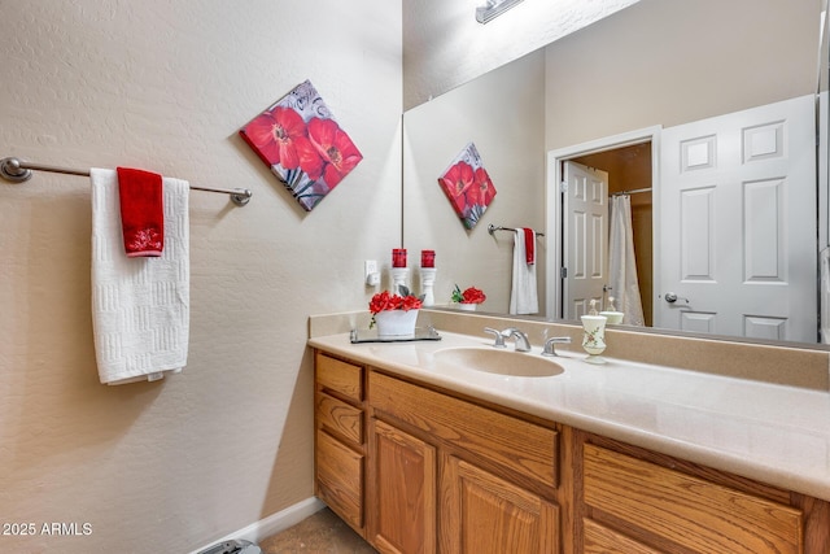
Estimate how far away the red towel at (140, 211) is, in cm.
114.6
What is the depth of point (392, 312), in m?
1.578
